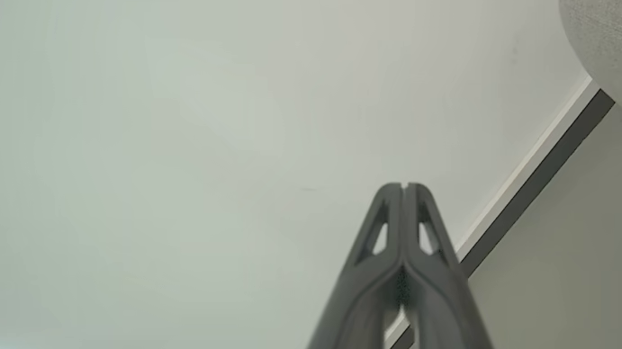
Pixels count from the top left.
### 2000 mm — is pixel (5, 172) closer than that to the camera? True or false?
true

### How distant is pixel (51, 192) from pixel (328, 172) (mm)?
The Euclidean distance from pixel (328, 172) to pixel (51, 192) measures 439 mm.

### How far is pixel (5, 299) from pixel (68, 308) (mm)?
distance from pixel (5, 299) to pixel (68, 308) is roughly 105 mm

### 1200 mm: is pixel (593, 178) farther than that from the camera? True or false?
false

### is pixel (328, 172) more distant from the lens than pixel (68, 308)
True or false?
false

